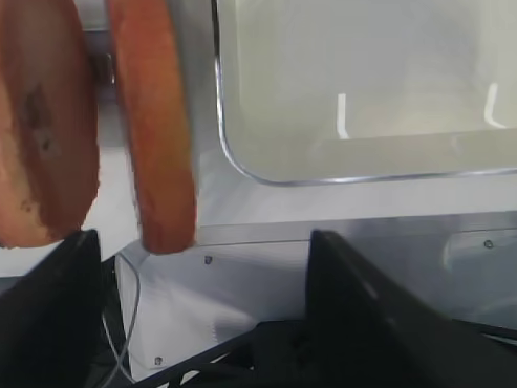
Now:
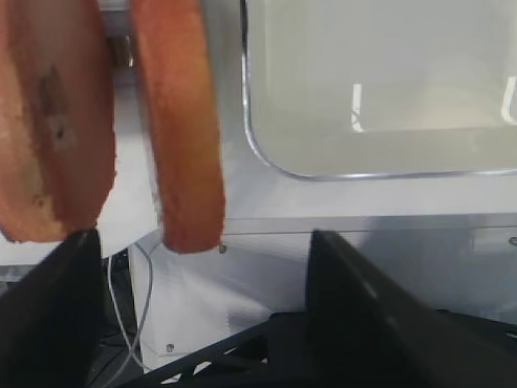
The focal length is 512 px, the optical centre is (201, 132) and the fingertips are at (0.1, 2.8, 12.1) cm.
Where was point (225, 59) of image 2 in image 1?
[201, 76]
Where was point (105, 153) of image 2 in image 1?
[89, 164]
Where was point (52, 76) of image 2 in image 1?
[39, 92]
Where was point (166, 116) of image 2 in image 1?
[142, 127]
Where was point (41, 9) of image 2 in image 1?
[29, 32]
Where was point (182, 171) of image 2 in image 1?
[157, 176]
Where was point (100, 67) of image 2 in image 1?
[83, 84]
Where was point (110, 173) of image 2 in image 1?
[94, 183]
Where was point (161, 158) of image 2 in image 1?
[138, 165]
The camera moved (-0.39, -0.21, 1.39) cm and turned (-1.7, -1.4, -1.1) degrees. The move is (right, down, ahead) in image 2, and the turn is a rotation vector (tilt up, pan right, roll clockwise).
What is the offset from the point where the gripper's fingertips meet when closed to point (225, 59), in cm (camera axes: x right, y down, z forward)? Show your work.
In image 1: (201, 76)
Lens distortion: small
Without the rotation = (201, 76) rotated by (1.7, 1.4, 1.1) degrees = (215, 61)
Parallax in x = 215 - 225 = -10 px
Pixels from centre = 215 - 201 = 14 px
Depth = (focal length * move right - pixels from centre * move ahead) / parallax = (512 * (-0.39) - 14 * 1.39) / (-10) = (-199.68 - 19.46) / (-10) = -219.14 / (-10) = 21.9 cm
Right of the camera = (x - centre x) * depth / focal length = (225 - 201) * 21.9 / 512 = 1.0 cm
Down from the camera = (y - centre y) * depth / focal length = (59 - 132) * 21.9 / 512 = -3.1 cm
Offset = (right, down, depth) - fingertips = (1.0, -3.1, 21.9) - (0.1, 2.8, 12.1) = (0.9, -5.9, 9.8) cm
Is that point where the fingertips would close? no
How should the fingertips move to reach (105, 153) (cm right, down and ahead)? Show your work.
In image 1: (89, 164)
Lens distortion: small
Without the rotation = (89, 164) rotated by (1.7, 1.4, 1.1) degrees = (102, 147)
Parallax in y = 147 - 153 = -6 px, too small to triangulate
Depth ≈ 18.6 cm
Right of the camera = (x - centre x) * depth / focal length = (105 - 201) * 18.6 / 512 = -3.5 cm
Down from the camera = (y - centre y) * depth / focal length = (153 - 132) * 18.6 / 512 = 0.8 cm
Offset = (right, down, depth) - fingertips = (-3.5, 0.8, 18.6) - (0.1, 2.8, 12.1) = (-3.6, -2.0, 6.5) cm
Is that point where the fingertips would close? no
